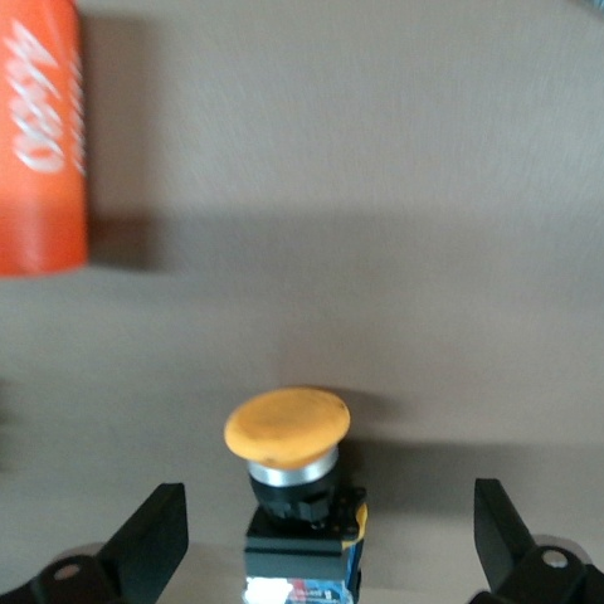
From the camera's viewpoint, should the yellow-capped button at (286, 428) be moved left or right to close the sideways gap to the orange can at (20, 88)?
Left.
To shift a digital zoom from framing the yellow-capped button at (286, 428) to framing the orange can at (20, 88), which horizontal direction must the view pan in the image, left or right?
Left.
